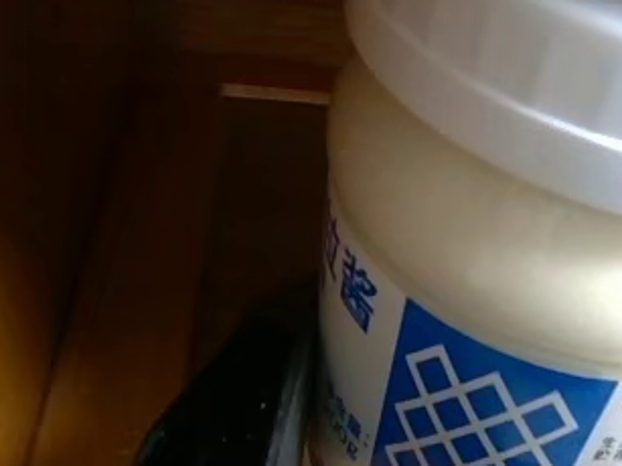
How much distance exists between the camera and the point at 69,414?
0.125 m

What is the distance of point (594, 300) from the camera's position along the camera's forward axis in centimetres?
6.1

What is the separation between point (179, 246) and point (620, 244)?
0.353 ft

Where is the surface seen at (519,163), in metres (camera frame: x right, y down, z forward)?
(0.015, -0.005, 0.056)

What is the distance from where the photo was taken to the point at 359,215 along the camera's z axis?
0.071 m

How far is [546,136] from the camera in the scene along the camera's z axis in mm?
54

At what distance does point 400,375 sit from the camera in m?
0.075

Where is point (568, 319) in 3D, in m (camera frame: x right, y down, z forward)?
(0.021, 0.007, 0.062)

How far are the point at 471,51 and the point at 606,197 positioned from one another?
14 millimetres

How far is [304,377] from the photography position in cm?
8.8

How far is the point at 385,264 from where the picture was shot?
70mm

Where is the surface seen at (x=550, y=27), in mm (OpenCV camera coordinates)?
(16, -14, 51)

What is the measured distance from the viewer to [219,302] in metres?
0.145

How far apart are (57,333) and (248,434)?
0.068 meters

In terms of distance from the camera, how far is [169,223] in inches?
6.30
